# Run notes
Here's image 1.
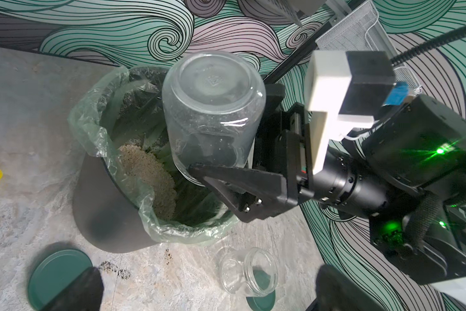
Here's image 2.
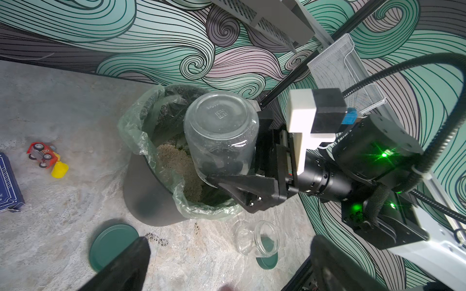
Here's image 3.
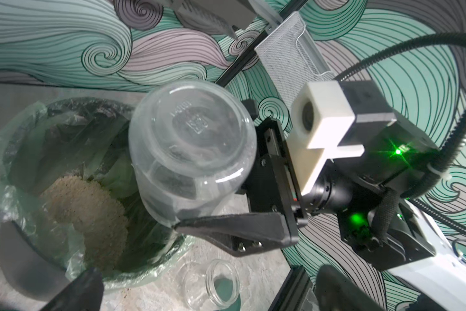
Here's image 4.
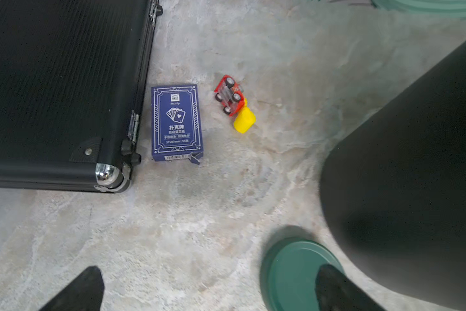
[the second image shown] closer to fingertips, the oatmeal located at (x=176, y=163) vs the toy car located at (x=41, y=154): the oatmeal
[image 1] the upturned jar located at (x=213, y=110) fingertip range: 9.7 cm
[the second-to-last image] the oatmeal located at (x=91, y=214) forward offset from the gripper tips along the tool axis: 22.5 cm
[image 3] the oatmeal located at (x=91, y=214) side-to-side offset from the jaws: left 20.4 cm
